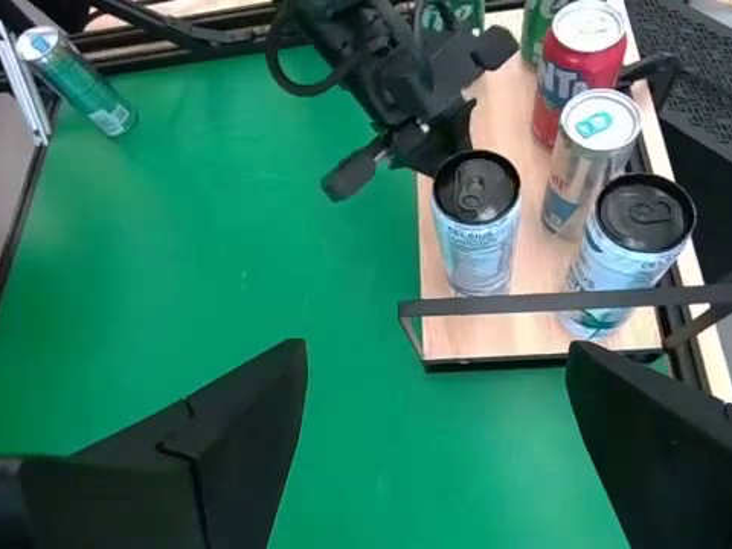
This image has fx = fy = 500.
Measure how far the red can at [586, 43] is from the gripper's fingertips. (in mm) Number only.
363
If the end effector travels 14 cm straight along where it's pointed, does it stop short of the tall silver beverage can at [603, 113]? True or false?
true
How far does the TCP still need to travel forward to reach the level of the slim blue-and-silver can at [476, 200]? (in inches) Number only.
8.2
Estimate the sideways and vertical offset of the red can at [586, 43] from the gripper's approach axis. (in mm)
139 right, 90 up
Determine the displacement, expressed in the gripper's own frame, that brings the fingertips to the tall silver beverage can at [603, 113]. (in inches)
5.3 right, 1.6 up, 10.3 forward
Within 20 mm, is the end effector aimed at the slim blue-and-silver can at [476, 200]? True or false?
false
